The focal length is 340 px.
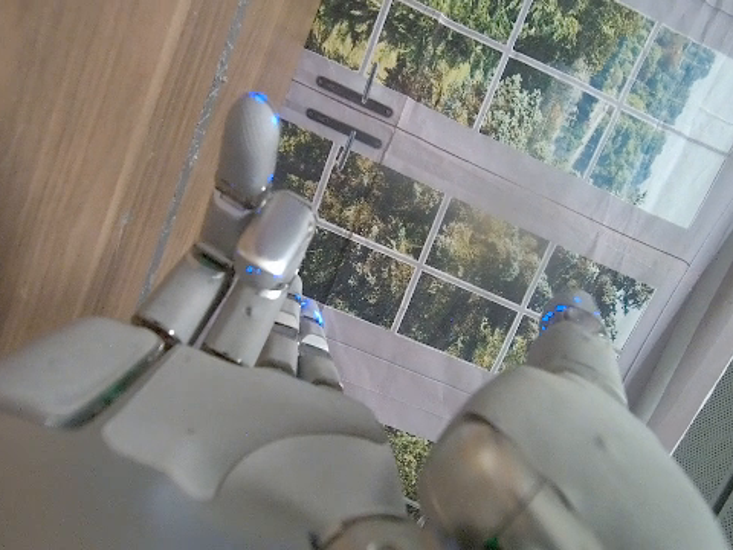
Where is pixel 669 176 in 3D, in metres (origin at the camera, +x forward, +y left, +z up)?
(0.622, -0.486, 0.146)

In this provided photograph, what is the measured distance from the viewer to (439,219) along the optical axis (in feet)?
1.912

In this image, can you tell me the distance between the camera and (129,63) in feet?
0.532

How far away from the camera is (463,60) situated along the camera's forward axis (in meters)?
0.554

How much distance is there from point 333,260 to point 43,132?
0.443 meters

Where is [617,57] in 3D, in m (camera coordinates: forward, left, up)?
(0.583, -0.379, 0.307)

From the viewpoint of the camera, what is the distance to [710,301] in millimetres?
654

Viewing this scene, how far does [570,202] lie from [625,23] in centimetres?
24.8

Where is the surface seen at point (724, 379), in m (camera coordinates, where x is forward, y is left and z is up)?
(1.253, -1.157, -0.320)

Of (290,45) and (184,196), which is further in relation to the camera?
(290,45)

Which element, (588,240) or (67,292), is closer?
(67,292)

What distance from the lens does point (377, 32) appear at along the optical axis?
0.530 metres

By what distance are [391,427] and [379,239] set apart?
1.021 ft

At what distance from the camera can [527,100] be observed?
22.68 inches

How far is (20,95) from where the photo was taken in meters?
0.112

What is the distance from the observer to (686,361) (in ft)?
2.165

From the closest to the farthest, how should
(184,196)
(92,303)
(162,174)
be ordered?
1. (92,303)
2. (162,174)
3. (184,196)

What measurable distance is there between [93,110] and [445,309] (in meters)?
0.541

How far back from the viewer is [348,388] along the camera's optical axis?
594 millimetres

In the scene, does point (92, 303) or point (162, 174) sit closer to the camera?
point (92, 303)

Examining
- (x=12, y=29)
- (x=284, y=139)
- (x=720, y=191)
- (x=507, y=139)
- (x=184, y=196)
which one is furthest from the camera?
(x=720, y=191)

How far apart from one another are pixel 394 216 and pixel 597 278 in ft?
1.203

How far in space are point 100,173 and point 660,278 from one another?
31.46 inches
